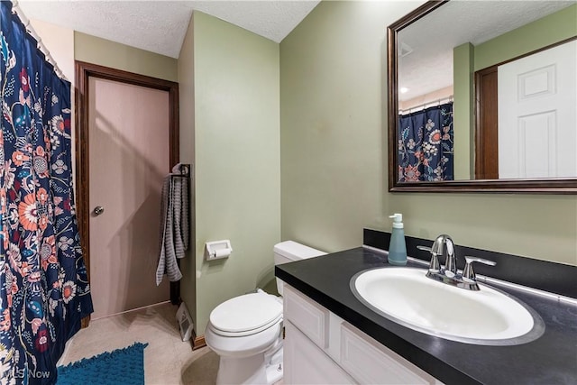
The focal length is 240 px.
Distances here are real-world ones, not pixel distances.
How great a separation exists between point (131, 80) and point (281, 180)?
153 centimetres

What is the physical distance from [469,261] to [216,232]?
4.67 feet

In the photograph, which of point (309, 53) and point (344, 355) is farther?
point (309, 53)

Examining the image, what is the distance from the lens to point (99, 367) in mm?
1466

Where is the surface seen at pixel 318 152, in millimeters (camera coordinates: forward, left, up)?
(1556, -194, 255)

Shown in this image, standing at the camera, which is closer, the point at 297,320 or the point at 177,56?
the point at 297,320

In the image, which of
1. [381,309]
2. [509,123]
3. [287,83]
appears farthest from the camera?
[287,83]

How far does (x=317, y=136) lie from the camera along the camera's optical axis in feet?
5.12

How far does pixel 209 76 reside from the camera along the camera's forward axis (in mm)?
1648

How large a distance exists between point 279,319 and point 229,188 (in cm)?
92

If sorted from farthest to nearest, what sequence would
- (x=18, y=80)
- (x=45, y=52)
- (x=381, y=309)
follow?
(x=45, y=52)
(x=18, y=80)
(x=381, y=309)

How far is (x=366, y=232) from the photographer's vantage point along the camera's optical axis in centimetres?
123

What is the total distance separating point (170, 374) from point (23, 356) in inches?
27.2

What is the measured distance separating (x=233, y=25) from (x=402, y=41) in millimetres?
1248

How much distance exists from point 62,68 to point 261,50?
148 cm

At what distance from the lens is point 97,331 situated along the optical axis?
6.05 ft

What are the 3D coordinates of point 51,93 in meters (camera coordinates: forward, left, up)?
(1.44, 1.41, 0.59)

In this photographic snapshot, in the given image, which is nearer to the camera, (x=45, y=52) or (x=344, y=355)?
(x=344, y=355)

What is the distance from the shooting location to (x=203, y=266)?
167 centimetres

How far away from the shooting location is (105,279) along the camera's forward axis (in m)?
2.03

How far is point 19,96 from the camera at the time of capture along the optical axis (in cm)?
104

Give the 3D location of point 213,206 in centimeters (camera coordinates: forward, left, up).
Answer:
(168, 52, -9)

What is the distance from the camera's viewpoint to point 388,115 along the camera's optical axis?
44.9 inches
